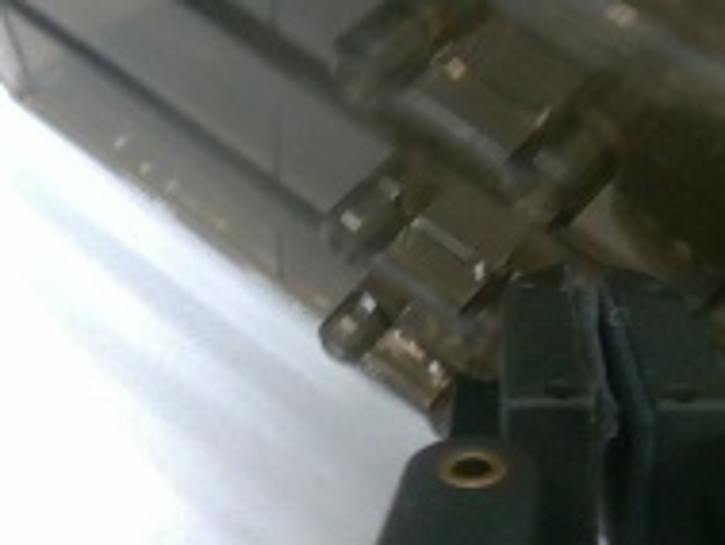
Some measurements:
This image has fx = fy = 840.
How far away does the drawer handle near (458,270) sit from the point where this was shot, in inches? 4.8 inches
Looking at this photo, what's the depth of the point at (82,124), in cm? 18.8 centimeters
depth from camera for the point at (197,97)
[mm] 150 millimeters
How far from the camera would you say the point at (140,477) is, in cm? 15.8 centimeters
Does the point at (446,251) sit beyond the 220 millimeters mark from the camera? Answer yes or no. no
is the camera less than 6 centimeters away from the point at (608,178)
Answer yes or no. no
